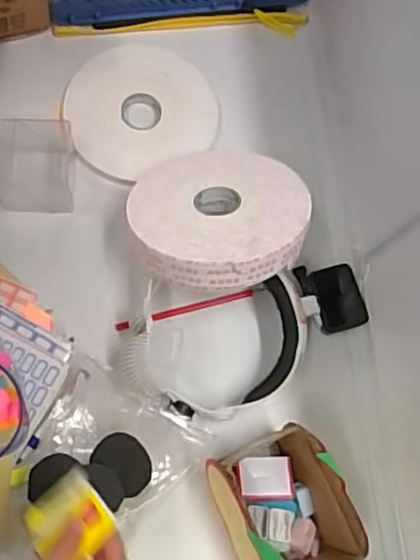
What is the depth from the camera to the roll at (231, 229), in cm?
65.0
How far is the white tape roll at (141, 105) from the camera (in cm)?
74.2
